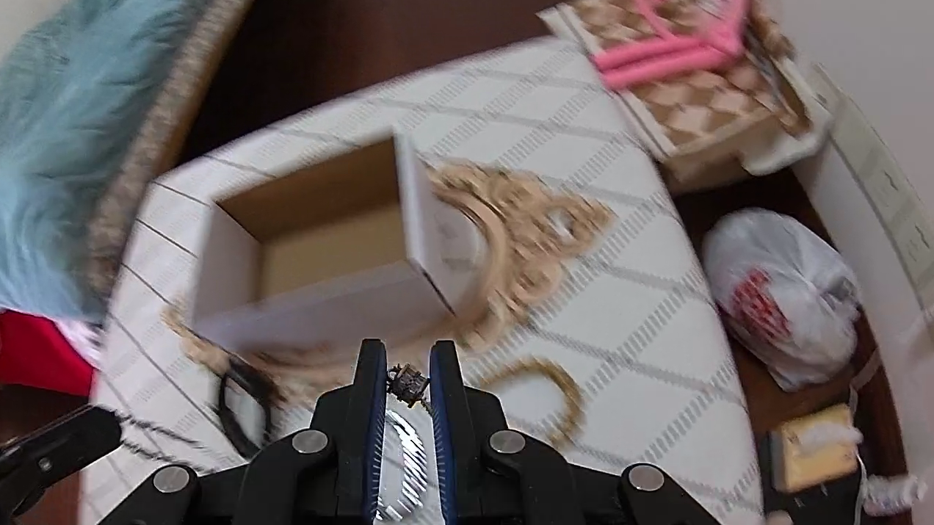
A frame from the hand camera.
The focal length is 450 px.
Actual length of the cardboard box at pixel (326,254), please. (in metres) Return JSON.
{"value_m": 0.214}
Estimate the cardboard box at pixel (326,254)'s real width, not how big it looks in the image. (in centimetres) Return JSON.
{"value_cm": 14.6}
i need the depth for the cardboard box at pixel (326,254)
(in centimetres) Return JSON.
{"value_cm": 37.5}
